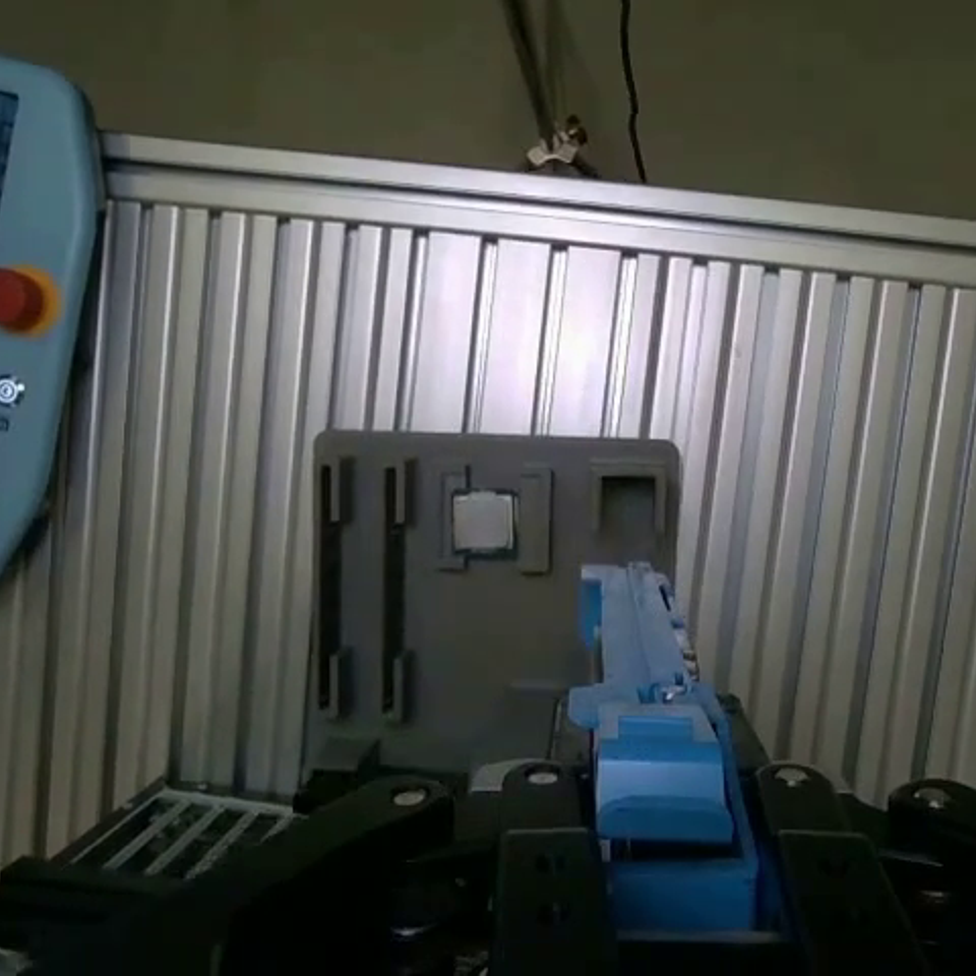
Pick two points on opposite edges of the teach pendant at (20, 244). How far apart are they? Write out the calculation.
Actual size ~ 28.2 cm
Edge pixels: (20, 64), (20, 576)
Apparent size = 576 - 64 = 512 px
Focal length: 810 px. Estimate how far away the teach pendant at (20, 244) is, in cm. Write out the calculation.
Distance from the camera = focal length * actual size / apparent size = 810 * 28.2 / 512 = 44.6 cm
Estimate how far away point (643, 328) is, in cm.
44.8
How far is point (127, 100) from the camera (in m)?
1.203
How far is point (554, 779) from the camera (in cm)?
11.5
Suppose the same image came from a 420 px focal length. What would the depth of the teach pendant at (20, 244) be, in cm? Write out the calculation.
Distance from the camera = focal length * actual size / apparent size = 420 * 28.2 / 512 = 23.1 cm
